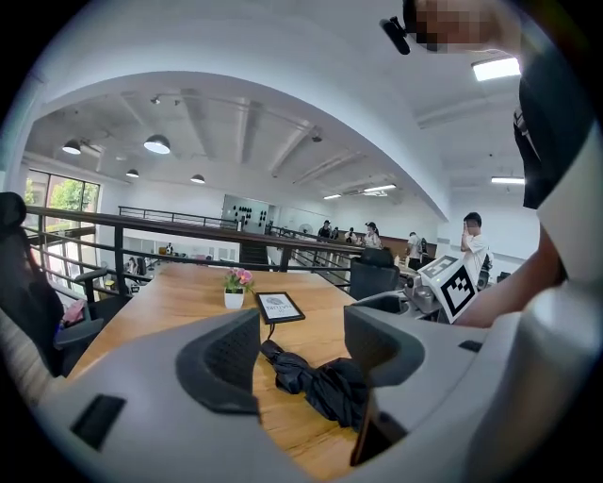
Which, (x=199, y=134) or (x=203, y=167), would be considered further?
(x=203, y=167)

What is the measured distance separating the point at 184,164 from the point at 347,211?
677.4cm

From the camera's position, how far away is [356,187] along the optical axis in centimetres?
495.1

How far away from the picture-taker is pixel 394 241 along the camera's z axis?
4447mm

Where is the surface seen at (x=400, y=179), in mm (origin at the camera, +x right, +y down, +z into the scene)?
(1530, -935, 1860)

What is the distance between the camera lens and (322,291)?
785mm

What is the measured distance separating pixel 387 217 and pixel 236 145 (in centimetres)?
586.8

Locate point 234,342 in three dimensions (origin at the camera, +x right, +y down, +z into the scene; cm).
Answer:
(-3.7, 5.6, 6.3)

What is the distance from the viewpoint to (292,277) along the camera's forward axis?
914 millimetres

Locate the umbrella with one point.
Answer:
[316,376]

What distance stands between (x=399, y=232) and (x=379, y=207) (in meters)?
1.250

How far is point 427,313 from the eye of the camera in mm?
148

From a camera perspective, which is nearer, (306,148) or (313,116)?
(313,116)

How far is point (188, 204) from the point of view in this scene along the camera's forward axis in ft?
15.140

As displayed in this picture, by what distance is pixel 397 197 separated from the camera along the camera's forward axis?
4438mm

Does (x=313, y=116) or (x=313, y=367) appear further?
(x=313, y=116)

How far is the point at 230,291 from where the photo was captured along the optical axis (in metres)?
0.463

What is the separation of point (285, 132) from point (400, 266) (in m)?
4.198
